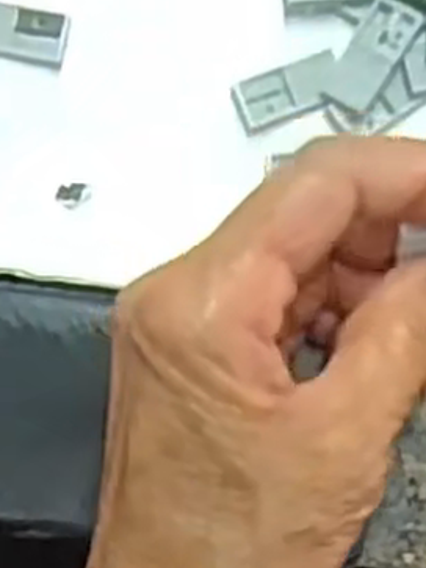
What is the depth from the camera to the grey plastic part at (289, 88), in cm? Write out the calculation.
Edges: (231, 100), (335, 58)
Actual size across the view ≈ 2.8 cm
Apparent size = √((335 - 231)² + (100 - 58)²) = 112 px
Focal length ≈ 1120 px
Depth = focal length × actual size / apparent size = 1120 × 2.8 / 112 = 28.0 cm
